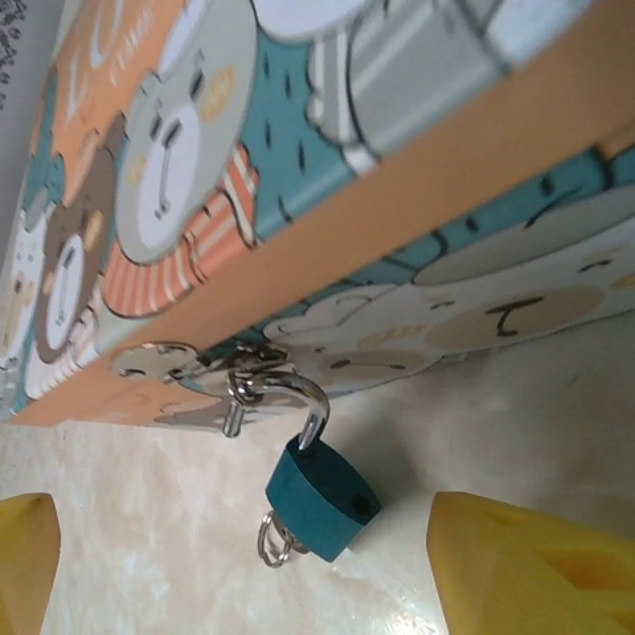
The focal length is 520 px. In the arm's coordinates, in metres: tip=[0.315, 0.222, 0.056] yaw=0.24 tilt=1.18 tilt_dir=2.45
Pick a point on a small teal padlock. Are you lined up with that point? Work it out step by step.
Small teal padlock: at (322, 499)
Going straight down, the gripper lands at: (361, 520)
Error right in the image: about -0.004 m
Error up in the image: about 0.004 m
Image right, in the arm's axes = (cos(yaw), sin(yaw)) = (cos(0.24), sin(0.24)) = (0.971, 0.238)
Image up, in the arm's axes = (-sin(yaw), cos(yaw)) = (-0.238, 0.971)
Move = error right * image right + error up * image up = -0.004 * (0.971, 0.238) + 0.004 * (-0.238, 0.971) = (-0.005, 0.003) m
Target = tip + move = (0.315, 0.222) + (-0.005, 0.003) = (0.310, 0.225) m
Distance to move = sqrt((-0.005)^2 + 0.003^2) = 0.006 m
Lined up (within 0.02 m)? 0.006 < 0.02, so yes
